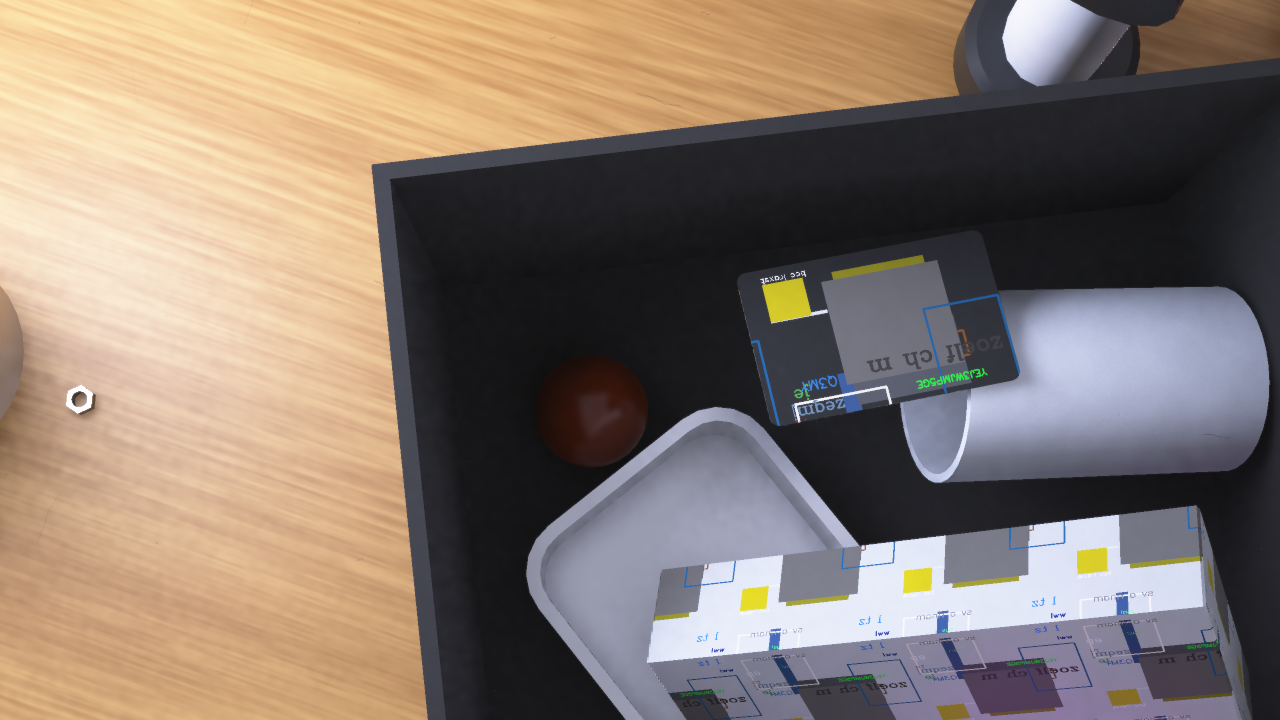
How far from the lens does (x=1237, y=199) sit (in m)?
0.685

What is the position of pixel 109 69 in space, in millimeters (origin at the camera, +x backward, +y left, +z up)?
(-780, 215, 117)

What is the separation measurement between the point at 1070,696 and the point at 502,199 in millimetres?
242

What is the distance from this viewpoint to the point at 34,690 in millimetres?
739

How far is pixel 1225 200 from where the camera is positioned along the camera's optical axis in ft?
2.289

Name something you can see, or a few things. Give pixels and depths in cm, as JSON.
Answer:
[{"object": "card", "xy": [877, 327], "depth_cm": 64.5}, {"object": "box", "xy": [962, 628], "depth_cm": 58.4}]

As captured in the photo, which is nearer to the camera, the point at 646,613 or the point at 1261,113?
the point at 1261,113

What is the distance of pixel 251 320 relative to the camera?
76.3 cm

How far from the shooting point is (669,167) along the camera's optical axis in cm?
62.5

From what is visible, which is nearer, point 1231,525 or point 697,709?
point 697,709

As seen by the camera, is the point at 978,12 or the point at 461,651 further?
the point at 978,12

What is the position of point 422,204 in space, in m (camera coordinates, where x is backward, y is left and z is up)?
(-0.633, 0.071, 0.051)

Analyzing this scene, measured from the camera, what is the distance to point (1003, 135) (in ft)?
2.088

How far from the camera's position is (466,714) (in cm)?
64.0

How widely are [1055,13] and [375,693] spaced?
357 millimetres

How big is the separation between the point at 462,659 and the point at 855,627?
0.452ft

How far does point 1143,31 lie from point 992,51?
0.079m

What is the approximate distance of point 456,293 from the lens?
0.762 meters
